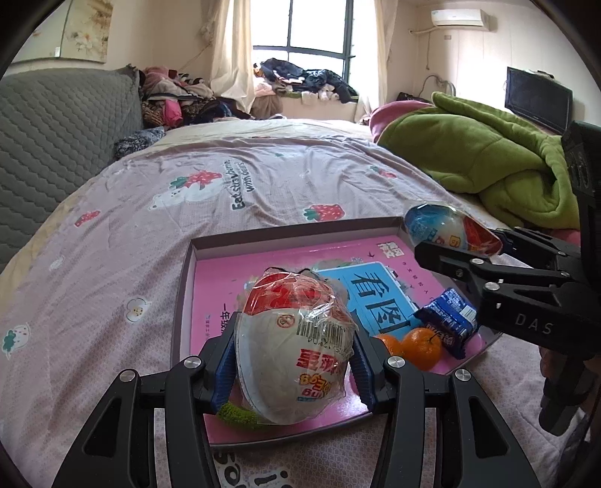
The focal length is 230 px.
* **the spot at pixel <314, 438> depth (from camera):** 12.6cm
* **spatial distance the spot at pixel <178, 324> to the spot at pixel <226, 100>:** 220.7cm
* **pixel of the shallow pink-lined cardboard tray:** <188, 300>
